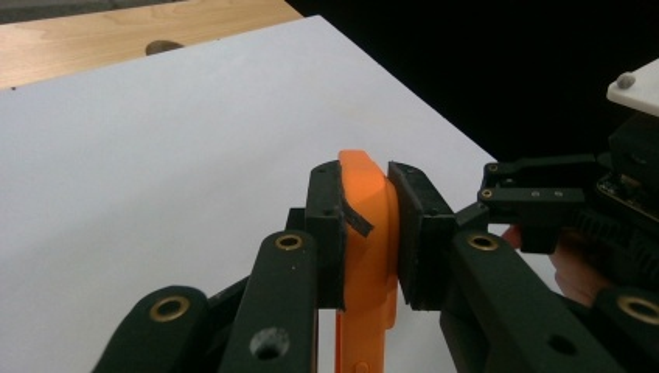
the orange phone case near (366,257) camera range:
9.2 centimeters.
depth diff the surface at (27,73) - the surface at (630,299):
23.7 centimeters.
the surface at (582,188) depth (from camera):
17.8 centimeters.
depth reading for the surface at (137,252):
22.8 centimeters.
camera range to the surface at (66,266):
20.7 centimeters.
